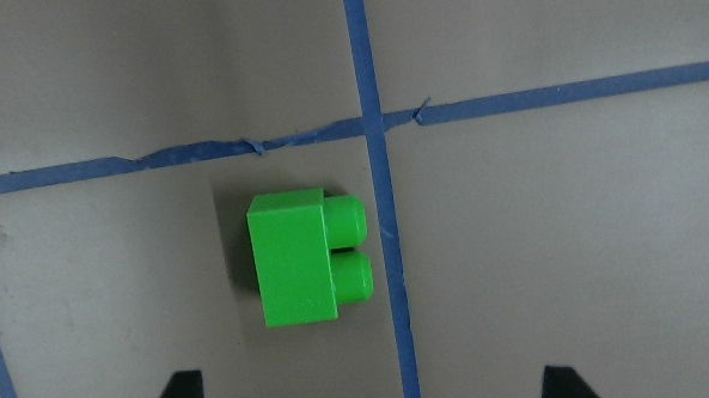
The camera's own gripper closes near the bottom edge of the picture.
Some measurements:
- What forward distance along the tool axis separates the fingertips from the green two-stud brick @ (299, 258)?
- 4.5 in
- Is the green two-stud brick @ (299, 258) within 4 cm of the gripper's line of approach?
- yes
